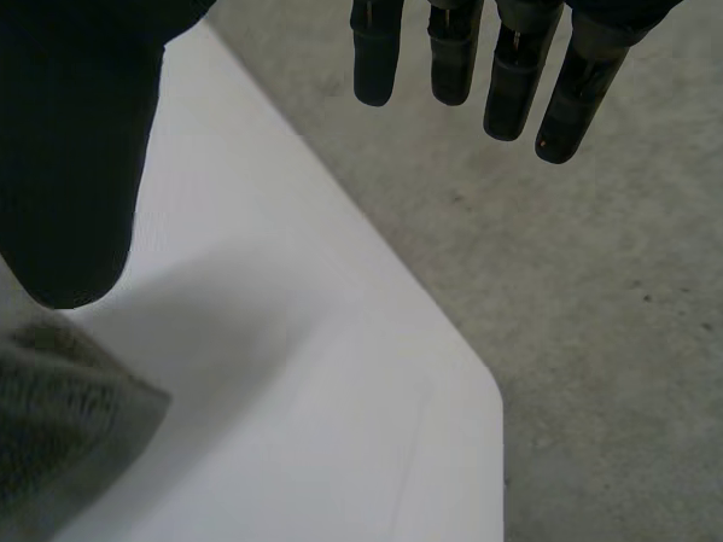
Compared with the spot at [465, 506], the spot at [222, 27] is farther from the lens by 0.193 m.
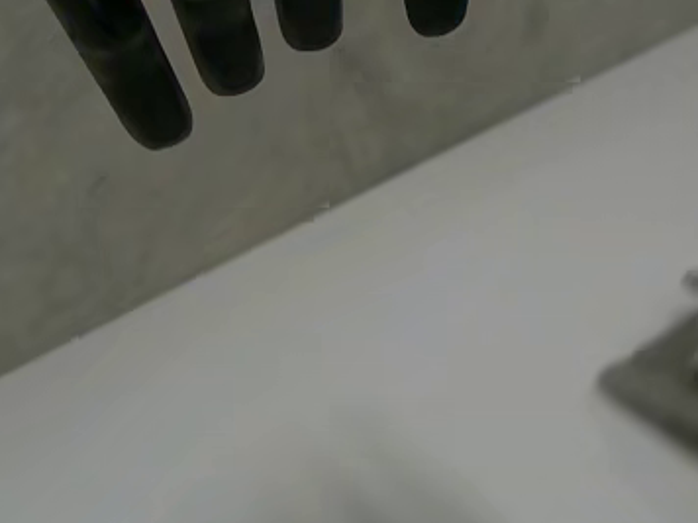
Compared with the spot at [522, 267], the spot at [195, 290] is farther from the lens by 0.155 m.
